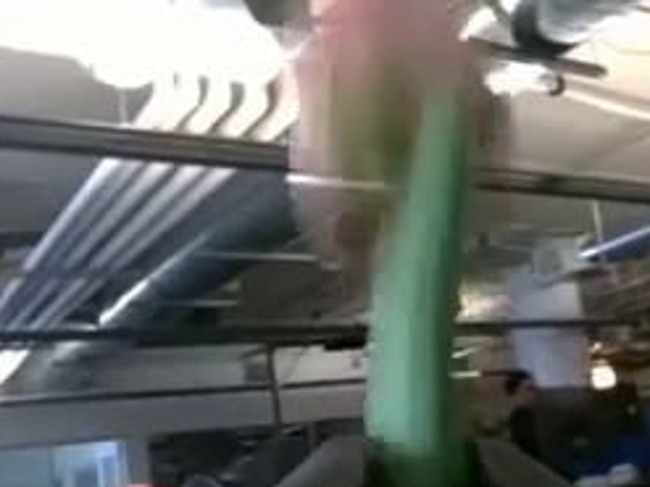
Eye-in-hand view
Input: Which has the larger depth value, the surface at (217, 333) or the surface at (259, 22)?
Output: The surface at (217, 333).
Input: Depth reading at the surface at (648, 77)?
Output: 452 centimetres.
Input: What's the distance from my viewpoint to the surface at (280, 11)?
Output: 301 centimetres.
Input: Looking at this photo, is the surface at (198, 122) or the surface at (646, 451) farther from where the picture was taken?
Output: The surface at (646, 451).
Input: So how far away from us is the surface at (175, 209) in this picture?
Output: 416 centimetres.
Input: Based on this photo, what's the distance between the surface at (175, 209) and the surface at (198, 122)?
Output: 91 centimetres.
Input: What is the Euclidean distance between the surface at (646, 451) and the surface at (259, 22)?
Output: 342 centimetres.
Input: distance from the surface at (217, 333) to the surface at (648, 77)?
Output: 286 centimetres.
